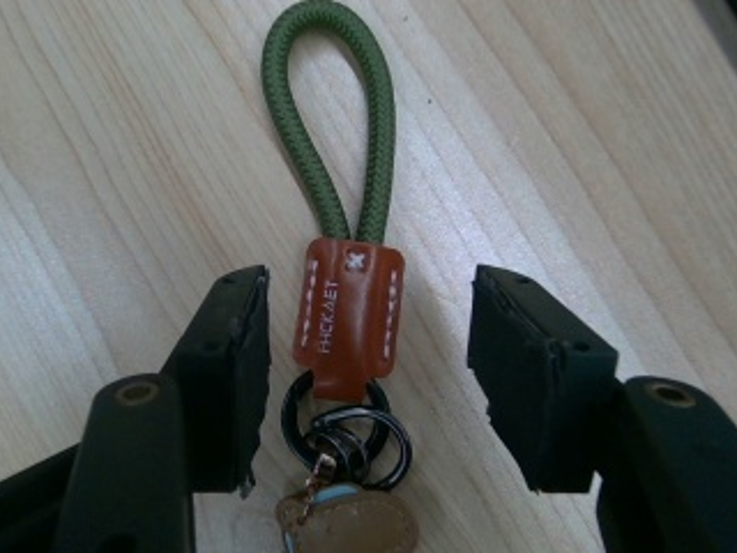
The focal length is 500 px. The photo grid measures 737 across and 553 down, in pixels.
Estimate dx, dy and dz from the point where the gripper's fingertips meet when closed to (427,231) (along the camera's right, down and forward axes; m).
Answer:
(0.016, -0.018, 0.023)

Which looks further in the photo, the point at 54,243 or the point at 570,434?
the point at 54,243

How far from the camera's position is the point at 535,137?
0.450 feet

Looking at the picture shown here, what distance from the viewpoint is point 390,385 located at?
5.26 inches

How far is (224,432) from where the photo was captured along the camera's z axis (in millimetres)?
72

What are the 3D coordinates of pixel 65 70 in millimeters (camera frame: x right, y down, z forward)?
(-85, -58, 134)

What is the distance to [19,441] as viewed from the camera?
0.130 metres

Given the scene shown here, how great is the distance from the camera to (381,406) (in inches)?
4.94

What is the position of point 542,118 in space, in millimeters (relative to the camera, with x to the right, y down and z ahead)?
(46, -42, 137)

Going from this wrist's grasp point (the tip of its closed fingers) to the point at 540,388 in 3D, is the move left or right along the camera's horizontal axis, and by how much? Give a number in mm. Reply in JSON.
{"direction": "right", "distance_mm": 25}

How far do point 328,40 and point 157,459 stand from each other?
11.9 centimetres

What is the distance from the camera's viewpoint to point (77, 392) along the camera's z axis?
0.131 metres

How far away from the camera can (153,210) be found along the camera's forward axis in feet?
0.437

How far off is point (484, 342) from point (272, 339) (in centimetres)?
6.1

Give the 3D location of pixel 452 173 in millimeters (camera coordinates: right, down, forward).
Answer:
(22, -27, 136)

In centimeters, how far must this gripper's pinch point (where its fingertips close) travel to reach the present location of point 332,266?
1.6

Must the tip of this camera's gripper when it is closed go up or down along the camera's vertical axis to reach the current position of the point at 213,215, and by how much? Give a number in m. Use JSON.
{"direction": "up", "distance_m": 0.023}

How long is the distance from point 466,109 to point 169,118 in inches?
3.20

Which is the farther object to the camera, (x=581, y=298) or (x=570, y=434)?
(x=581, y=298)

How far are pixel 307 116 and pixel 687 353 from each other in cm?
11.8

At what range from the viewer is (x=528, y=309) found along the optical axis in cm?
8.3

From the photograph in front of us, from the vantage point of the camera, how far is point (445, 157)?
0.136m

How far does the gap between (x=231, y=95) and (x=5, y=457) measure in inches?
4.63

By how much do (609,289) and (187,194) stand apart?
11.5 cm

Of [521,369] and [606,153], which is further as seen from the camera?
[606,153]
